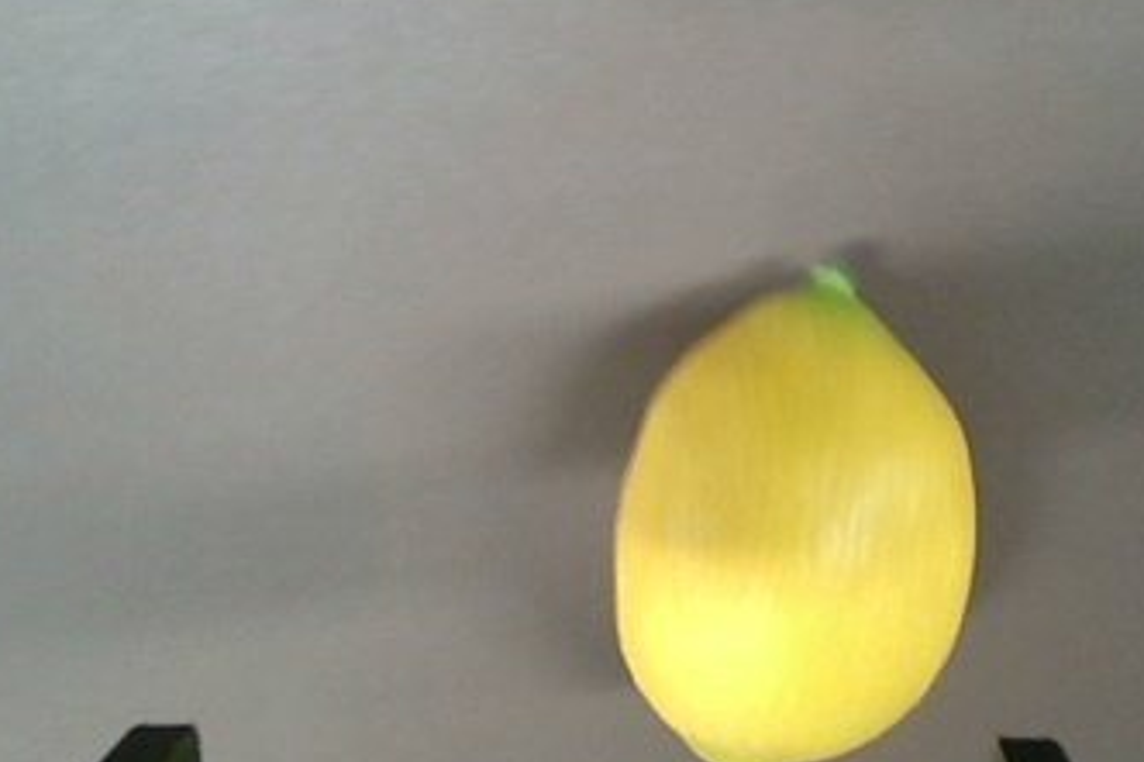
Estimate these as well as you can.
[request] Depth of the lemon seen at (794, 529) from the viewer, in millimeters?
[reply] I'd say 214 mm.
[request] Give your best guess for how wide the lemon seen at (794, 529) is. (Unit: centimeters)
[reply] Approximately 7.4 cm.
